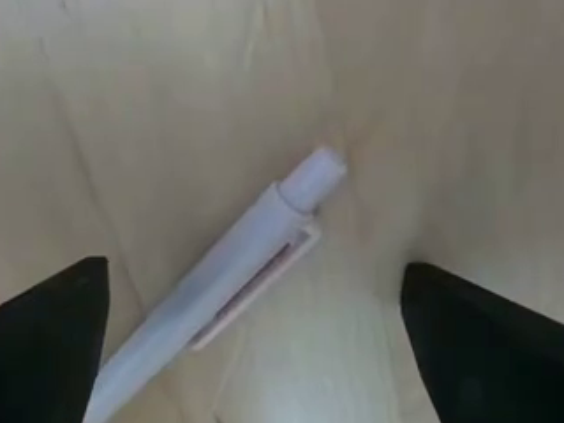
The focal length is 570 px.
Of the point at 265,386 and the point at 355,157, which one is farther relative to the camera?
the point at 265,386

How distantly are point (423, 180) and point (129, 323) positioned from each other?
0.063 meters

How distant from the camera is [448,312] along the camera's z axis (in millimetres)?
95

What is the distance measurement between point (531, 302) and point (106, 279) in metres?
0.076

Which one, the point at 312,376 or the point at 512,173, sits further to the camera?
the point at 312,376

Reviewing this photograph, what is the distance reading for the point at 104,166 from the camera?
0.099 metres

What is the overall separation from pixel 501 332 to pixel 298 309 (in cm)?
3.9

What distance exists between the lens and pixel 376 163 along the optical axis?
9.7 centimetres

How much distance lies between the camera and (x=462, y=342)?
0.300 ft

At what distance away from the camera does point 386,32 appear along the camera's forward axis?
87mm

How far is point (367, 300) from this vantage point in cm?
10.9

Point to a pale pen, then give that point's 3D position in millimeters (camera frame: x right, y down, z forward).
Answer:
(238, 282), at (-8, 13, 107)

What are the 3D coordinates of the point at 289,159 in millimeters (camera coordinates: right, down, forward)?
(1, -9, 97)

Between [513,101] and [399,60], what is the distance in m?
0.019

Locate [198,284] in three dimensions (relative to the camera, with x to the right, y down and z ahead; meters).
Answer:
(-0.016, 0.014, 0.107)

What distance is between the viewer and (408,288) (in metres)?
0.108

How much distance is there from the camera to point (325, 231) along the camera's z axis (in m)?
0.103
